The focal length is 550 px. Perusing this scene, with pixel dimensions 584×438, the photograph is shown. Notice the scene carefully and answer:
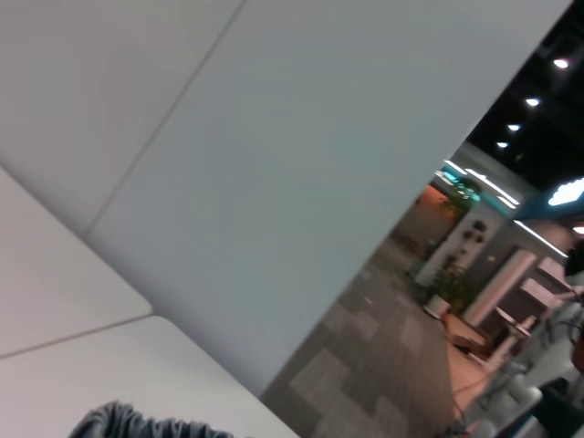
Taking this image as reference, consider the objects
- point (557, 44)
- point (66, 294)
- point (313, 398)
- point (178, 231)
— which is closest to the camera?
point (66, 294)

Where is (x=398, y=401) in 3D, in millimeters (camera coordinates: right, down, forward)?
(654, 1050, 3255)

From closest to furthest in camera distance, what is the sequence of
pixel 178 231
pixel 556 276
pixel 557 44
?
pixel 178 231 → pixel 557 44 → pixel 556 276

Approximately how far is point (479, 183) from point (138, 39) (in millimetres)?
5432

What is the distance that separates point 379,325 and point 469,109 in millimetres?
3839

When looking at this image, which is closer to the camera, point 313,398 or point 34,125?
point 34,125

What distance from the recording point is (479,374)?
16.673 feet

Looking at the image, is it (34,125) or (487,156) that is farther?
(487,156)

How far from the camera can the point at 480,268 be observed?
5.87m

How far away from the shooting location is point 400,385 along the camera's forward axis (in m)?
3.51

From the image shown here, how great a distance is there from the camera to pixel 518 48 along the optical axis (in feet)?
2.33

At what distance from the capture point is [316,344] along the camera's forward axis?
3.24 metres

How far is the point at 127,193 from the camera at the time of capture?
0.88m

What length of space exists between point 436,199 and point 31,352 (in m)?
5.76

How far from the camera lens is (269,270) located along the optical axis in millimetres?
814

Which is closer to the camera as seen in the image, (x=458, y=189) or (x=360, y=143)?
(x=360, y=143)

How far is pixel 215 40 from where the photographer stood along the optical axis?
823 millimetres

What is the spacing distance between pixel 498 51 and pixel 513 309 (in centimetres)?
556.9

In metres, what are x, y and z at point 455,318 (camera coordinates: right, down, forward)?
(1.811, 1.028, 5.955)

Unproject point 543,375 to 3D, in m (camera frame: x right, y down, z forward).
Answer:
(0.847, 0.507, 1.847)

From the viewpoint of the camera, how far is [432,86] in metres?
0.74

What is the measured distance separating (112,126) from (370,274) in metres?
5.17

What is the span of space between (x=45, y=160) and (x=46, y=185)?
0.137ft
